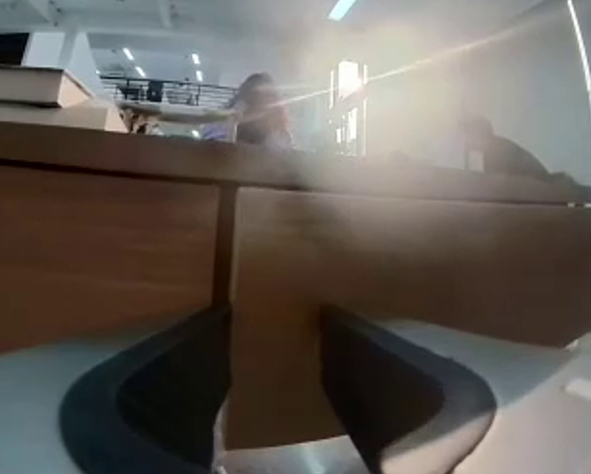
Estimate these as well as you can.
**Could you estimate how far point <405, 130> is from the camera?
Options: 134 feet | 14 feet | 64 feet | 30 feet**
14 feet

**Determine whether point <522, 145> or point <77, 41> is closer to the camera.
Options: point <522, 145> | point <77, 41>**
point <522, 145>

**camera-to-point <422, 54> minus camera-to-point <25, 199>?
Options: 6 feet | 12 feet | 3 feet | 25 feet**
12 feet

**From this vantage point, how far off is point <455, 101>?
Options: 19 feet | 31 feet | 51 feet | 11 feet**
11 feet

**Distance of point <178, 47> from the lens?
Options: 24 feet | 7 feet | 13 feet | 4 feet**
13 feet

